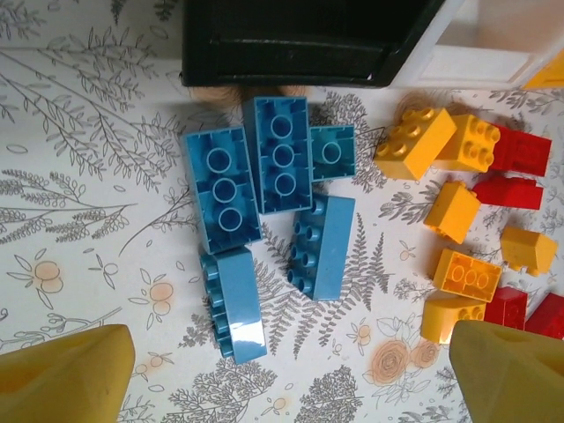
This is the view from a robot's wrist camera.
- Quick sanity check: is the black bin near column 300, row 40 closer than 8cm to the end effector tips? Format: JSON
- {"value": false}
